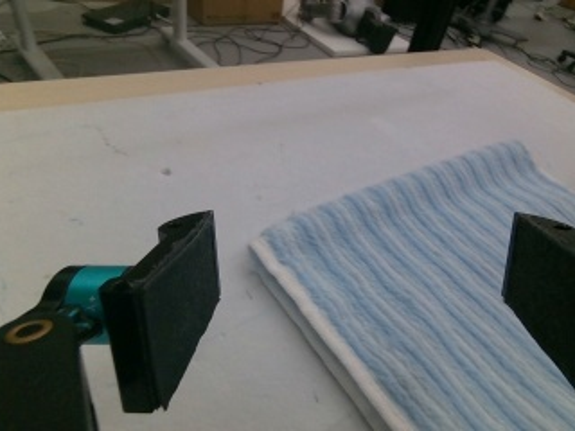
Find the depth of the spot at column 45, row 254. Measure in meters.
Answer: approx. 0.191 m
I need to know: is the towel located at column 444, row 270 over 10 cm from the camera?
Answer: yes
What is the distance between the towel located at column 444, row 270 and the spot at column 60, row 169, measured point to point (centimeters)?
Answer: approx. 22.8 cm
